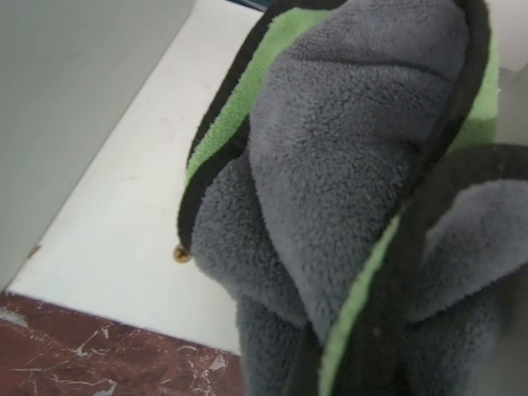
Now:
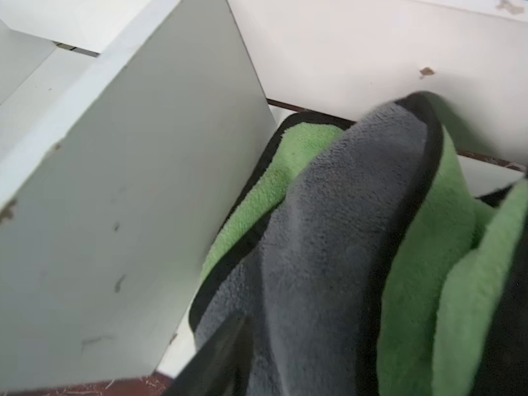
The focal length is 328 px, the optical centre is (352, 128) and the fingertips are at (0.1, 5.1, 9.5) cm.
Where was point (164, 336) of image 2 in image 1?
[19, 248]
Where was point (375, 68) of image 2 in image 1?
out of view
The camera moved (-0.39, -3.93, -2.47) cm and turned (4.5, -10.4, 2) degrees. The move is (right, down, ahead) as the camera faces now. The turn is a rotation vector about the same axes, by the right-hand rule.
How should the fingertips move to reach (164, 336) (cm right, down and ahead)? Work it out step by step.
Match in image 1: (19, 248)
Lens distortion: small, but non-square pixels can throw off triangulation
Depth by eye: about 15.6 cm
Right of the camera: about -9.0 cm
Down from the camera: about 9.2 cm
Offset = (right, down, depth) - fingertips = (-9.0, 9.2, 15.6) - (0.1, 5.1, 9.5) = (-9.1, 4.1, 6.1) cm
Would closing now pinch that exact spot? no
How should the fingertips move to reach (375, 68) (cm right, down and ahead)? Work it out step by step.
Match in image 1: out of view, so can't triangulate
Depth by eye: about 14.6 cm
Right of the camera: about 1.0 cm
Down from the camera: about -2.5 cm
Offset = (right, down, depth) - fingertips = (1.0, -2.5, 14.6) - (0.1, 5.1, 9.5) = (0.9, -7.6, 5.1) cm
Would closing now pinch that exact spot? no
